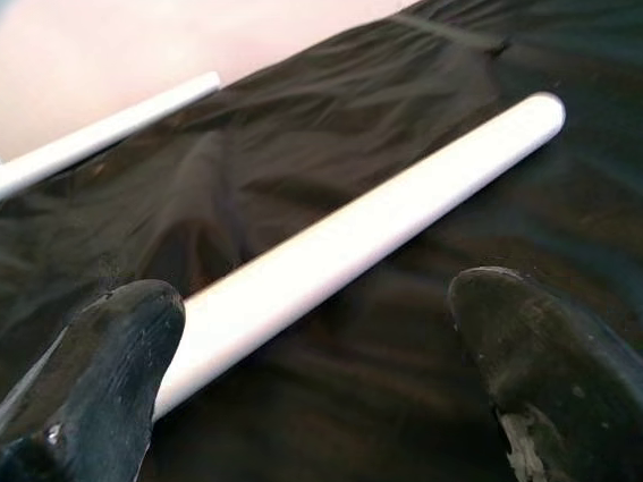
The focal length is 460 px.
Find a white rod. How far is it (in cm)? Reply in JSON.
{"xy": [253, 303], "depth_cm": 19.0}
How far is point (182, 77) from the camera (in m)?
0.604
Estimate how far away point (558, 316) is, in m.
0.070
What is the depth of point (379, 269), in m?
0.209
